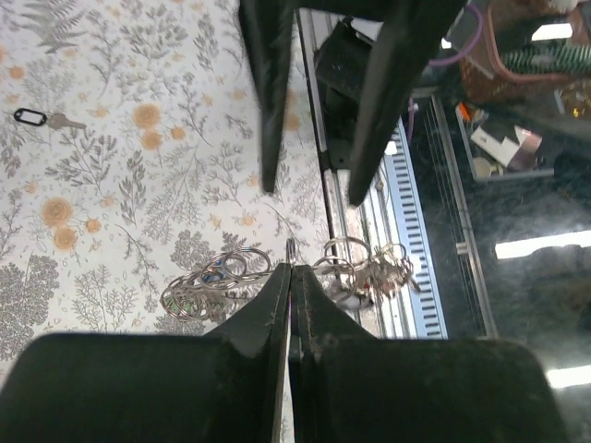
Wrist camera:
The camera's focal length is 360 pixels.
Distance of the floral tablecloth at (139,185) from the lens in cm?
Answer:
49.9
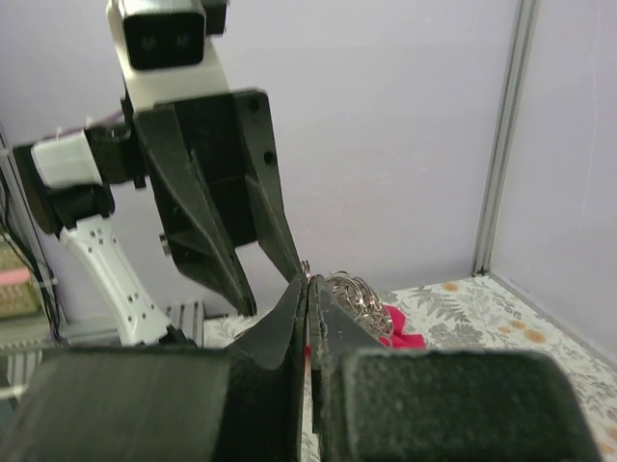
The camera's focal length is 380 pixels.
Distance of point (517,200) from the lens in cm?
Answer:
87.3
